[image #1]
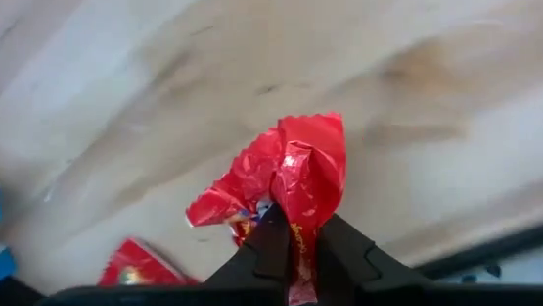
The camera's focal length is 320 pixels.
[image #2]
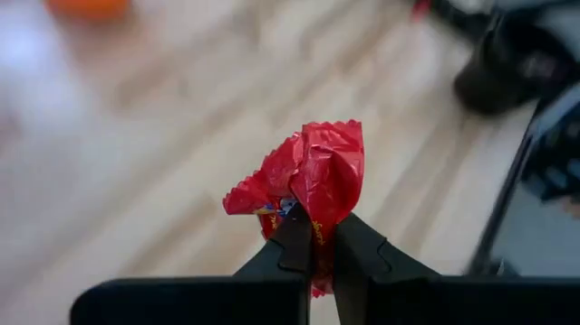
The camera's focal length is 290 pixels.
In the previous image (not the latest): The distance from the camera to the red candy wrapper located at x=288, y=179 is 9.2 cm.
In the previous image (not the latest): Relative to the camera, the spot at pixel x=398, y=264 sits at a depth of 6.6 cm.
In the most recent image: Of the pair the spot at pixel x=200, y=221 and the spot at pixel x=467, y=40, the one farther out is the spot at pixel x=467, y=40.
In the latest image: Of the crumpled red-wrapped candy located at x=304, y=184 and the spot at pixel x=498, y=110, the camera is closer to the crumpled red-wrapped candy located at x=304, y=184.
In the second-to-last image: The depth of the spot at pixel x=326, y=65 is 9.8 cm.
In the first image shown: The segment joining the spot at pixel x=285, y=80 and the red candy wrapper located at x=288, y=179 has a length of 3.2 cm.
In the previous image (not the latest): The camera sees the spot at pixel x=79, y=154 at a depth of 11.8 cm.
